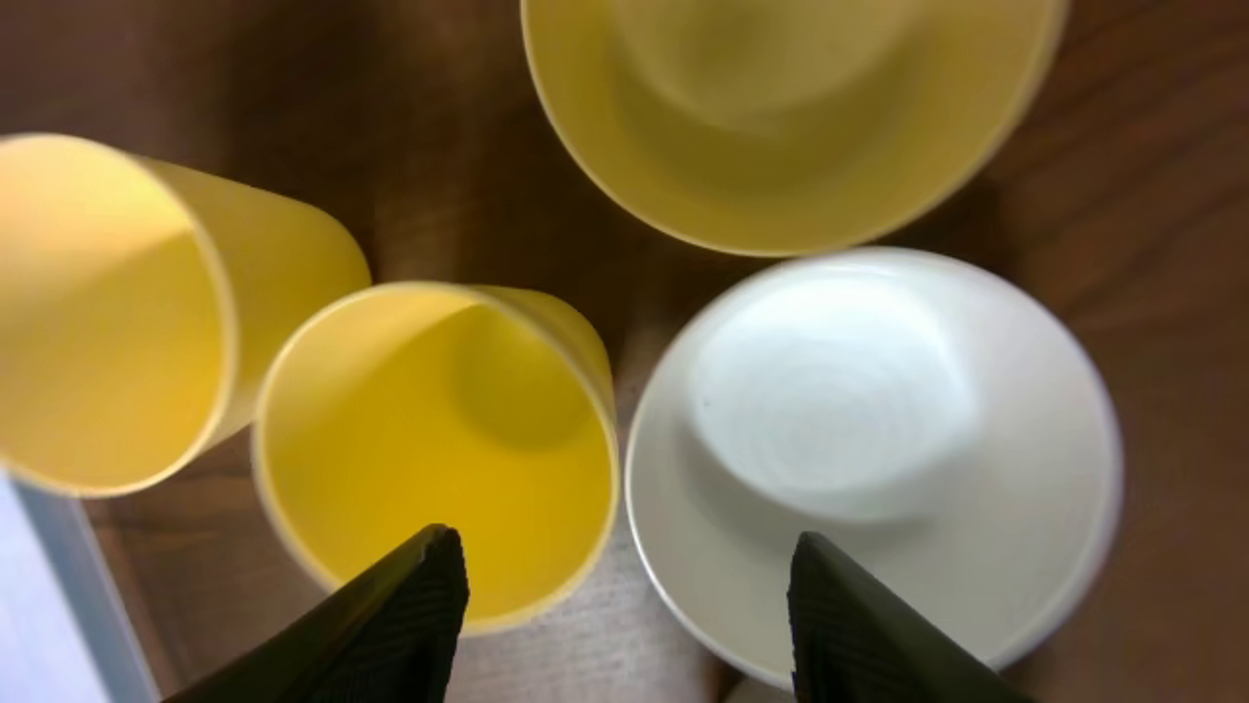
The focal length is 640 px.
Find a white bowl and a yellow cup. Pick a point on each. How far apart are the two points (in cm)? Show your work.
White bowl: pixel (883, 344), depth: about 19.5 cm
Yellow cup: pixel (170, 266), depth: about 18.6 cm
Offset across the image: about 21.6 cm
Depth offset = 19.5 - 18.6 = 0.9 cm
Distance = sqrt(offset across the image^2 + depth offset^2) = sqrt(21.6^2 + 0.9^2) = 21.6 cm
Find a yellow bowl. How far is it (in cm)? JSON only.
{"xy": [805, 188], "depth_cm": 18.3}
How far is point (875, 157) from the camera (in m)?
0.175
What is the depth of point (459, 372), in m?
0.211
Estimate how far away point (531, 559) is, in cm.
15.1
